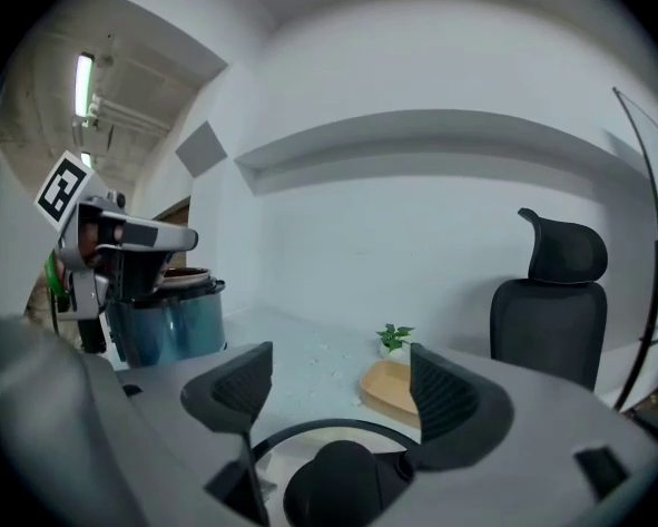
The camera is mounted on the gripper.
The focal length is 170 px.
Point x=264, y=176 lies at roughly 78 centimeters from the camera.
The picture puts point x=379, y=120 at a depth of 42 centimeters.
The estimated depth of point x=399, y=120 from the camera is 41 centimeters.
